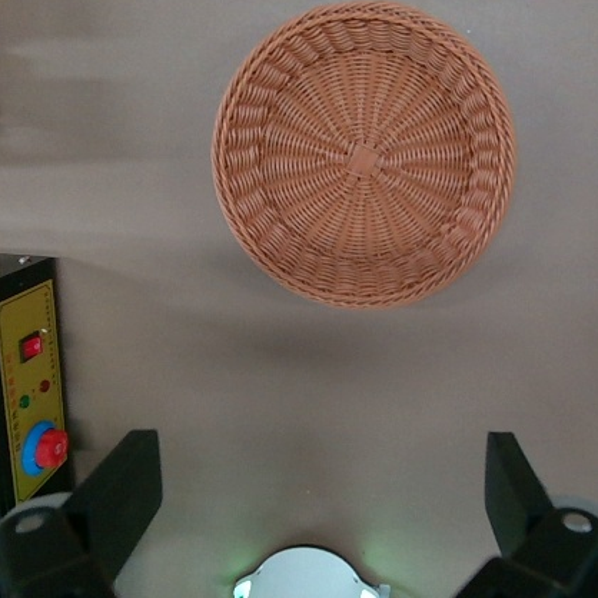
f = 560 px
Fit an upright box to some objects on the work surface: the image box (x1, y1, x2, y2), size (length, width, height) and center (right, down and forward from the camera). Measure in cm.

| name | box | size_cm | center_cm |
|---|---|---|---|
| brown wicker basket | [212, 1, 516, 308] | [28.3, 28.1, 6.0] | [6.4, -13.8, 54.9] |

